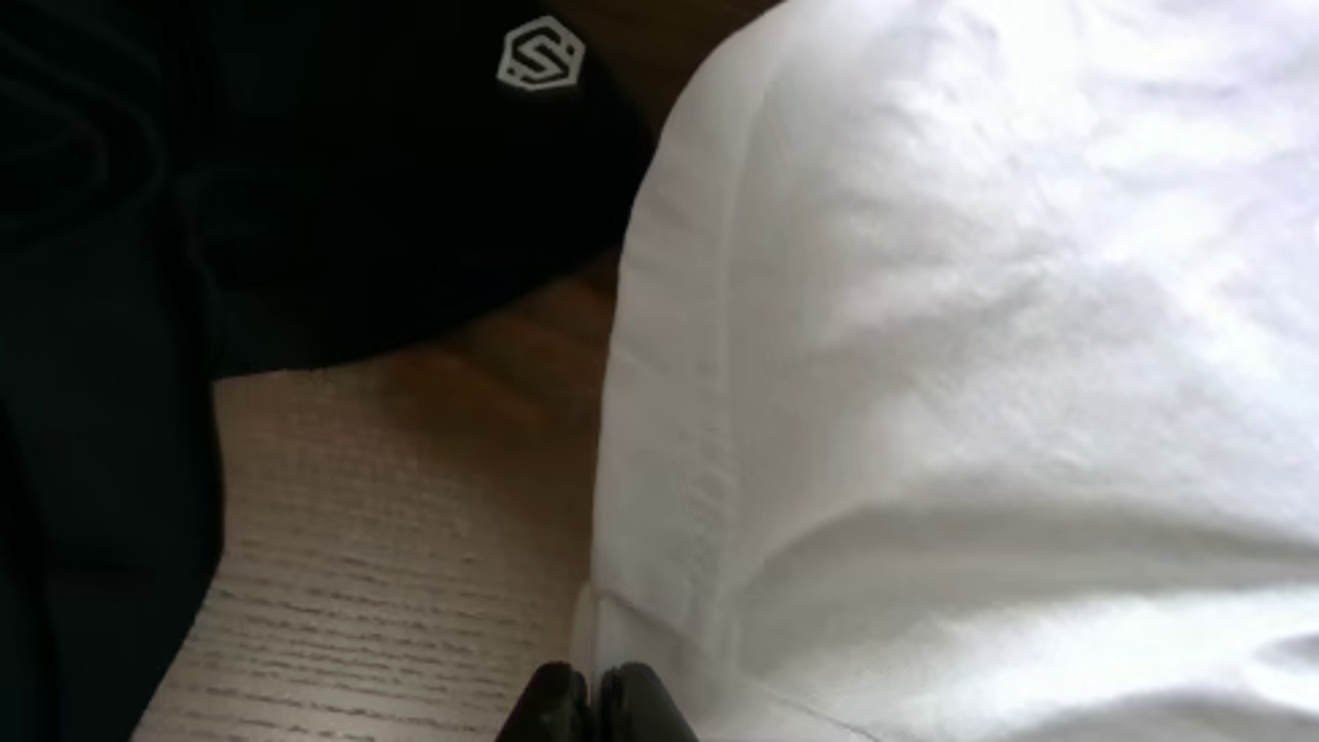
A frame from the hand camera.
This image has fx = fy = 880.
For a two-finger grasp, how wide is the small white logo at (545, 47) (mm)? 16 mm
Using depth, how far is the cloth at (1027, 572) from the black garment at (136, 150) (mm)? 207 mm
In this picture, how far from the camera is the cloth at (1027, 572) (mm)? 199 mm
